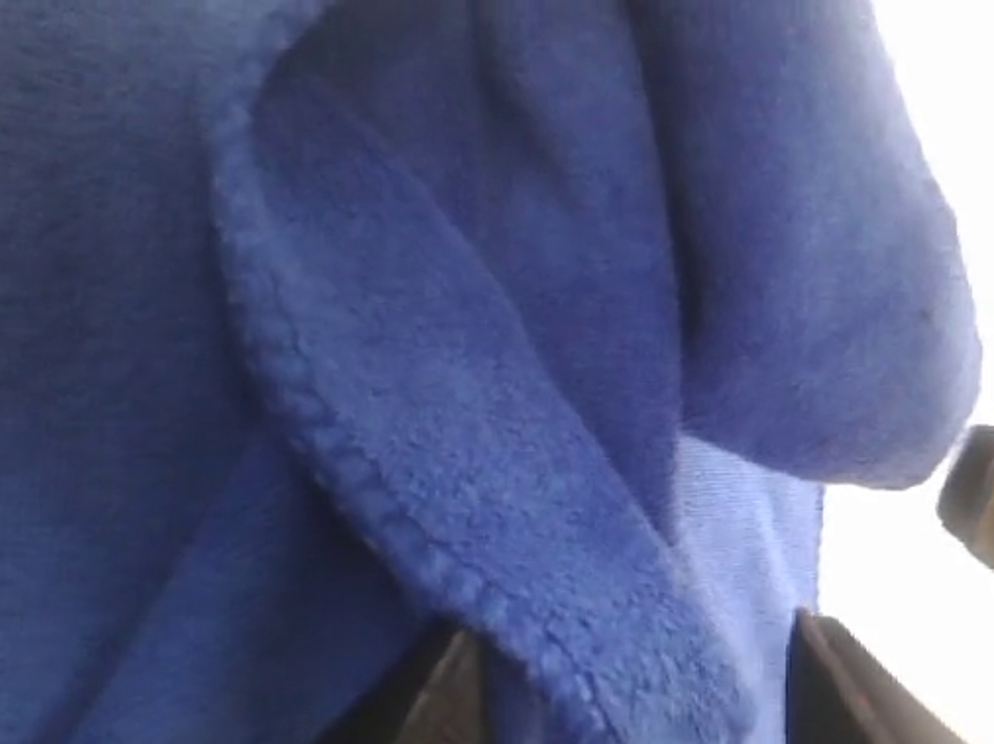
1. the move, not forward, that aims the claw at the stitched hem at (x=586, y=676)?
Lining up the fingers on the stitched hem at (x=586, y=676) means moving them 0.6 cm to the left and 0.2 cm up.
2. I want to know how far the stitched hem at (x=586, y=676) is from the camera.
The z-distance from the camera to the stitched hem at (x=586, y=676) is 11.8 cm.
